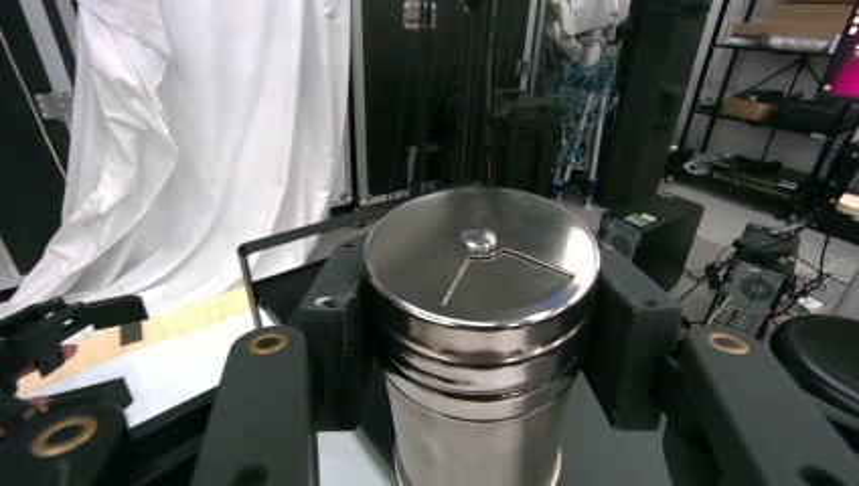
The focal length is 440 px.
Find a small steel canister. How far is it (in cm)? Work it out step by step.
Location: (481, 256)
Endpoints: (377, 336), (584, 336)
Size in pixels = 584 − 377 = 207 px
Real size ≈ 3.6 cm
Depth = focal length × real size ÷ size in pixels = 440 × 3.6 ÷ 207 = 7.7 cm
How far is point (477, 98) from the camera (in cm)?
128.5
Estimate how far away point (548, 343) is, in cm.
7.2
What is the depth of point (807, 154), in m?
2.426
